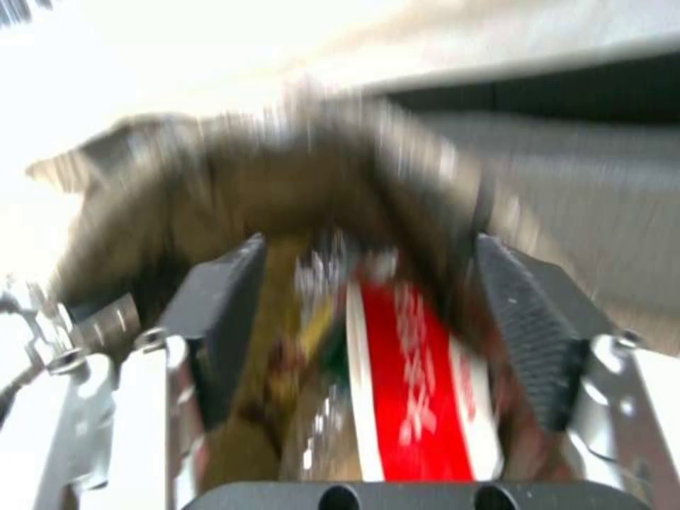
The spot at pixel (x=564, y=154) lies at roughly 13.1in from the camera.
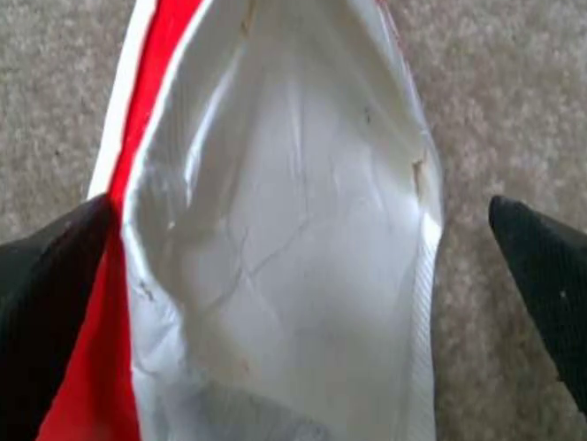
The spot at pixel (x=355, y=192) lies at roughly 5.0in from the camera.
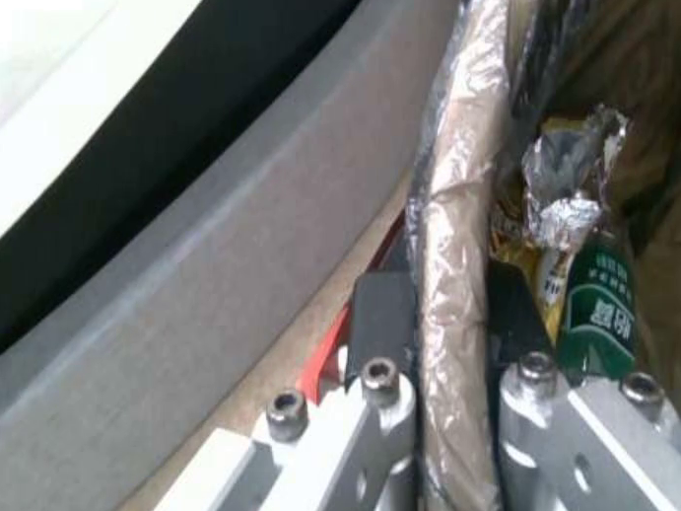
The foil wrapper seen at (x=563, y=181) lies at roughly 6.8in from the camera.
